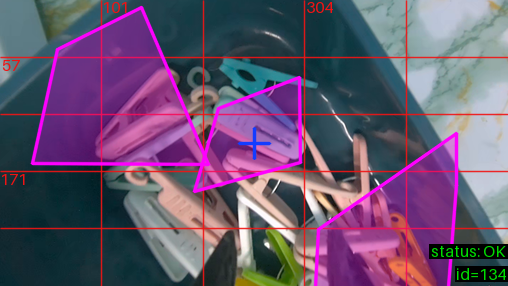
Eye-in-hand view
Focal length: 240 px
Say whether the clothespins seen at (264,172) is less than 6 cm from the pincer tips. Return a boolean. true
